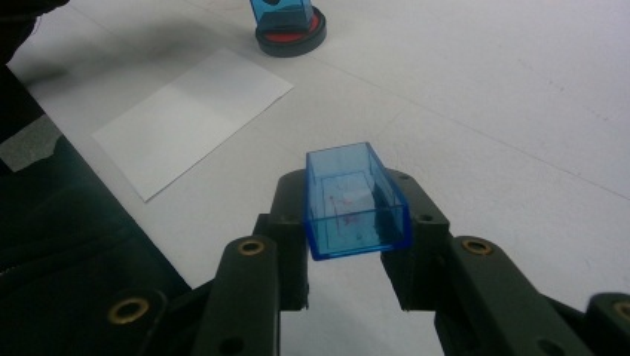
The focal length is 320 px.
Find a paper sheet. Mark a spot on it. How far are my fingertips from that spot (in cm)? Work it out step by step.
Where the fingertips would meet: pixel (339, 196), depth ~ 11.2 cm
Paper sheet: pixel (177, 125), depth ~ 27.0 cm
Ahead = object depth - fingertip depth = 27.0 - 11.2 = 15.8 cm
Right of the fingertips ~ -12.3 cm
Down from the fingertips ~ -5.0 cm
Distance = sqrt(ahead**2 + right**2 + down**2) = sqrt(15.8**2 + (-12.3)**2 + (-5.0)**2) = 20.6 cm
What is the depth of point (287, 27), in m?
0.29
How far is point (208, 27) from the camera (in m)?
0.35
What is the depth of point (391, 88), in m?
0.26
